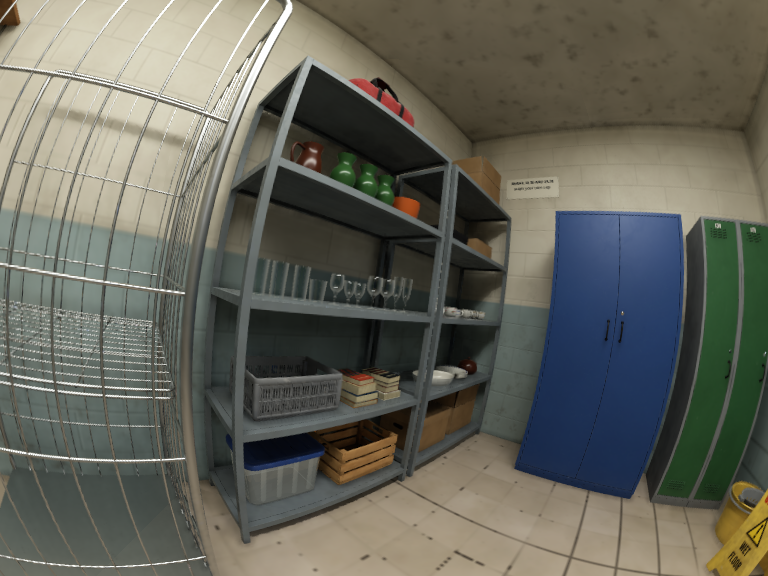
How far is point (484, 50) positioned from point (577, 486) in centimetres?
296.1

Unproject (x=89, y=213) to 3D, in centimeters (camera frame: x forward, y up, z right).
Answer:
(68.0, 28.6, -113.2)

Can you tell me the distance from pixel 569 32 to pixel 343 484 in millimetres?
2881

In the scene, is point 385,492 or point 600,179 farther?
point 600,179

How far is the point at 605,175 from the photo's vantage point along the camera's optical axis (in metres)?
1.777

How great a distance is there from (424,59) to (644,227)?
6.139ft

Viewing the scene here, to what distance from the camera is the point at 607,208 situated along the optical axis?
69.68 inches

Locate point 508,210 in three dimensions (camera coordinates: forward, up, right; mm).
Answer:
(2387, 695, 1117)

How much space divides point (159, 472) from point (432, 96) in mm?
3134

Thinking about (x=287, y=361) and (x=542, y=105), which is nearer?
(x=287, y=361)

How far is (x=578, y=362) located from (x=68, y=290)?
258.1 cm

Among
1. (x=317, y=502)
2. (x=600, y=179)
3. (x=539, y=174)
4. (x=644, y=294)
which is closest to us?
(x=317, y=502)

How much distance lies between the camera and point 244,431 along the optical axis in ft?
2.654

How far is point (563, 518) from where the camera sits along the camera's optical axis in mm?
1008

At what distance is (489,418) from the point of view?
88.66 inches

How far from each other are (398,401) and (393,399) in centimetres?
3.3

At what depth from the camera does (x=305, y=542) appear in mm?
849

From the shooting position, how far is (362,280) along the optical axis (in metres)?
1.764

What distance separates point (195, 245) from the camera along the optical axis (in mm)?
384

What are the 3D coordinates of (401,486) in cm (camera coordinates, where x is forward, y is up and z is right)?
(139.8, -113.6, 10.0)

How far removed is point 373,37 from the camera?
147.6 cm

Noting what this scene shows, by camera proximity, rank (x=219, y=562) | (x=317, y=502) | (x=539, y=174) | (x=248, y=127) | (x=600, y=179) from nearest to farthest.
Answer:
1. (x=219, y=562)
2. (x=317, y=502)
3. (x=248, y=127)
4. (x=600, y=179)
5. (x=539, y=174)

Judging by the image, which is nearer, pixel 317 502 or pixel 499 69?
pixel 317 502
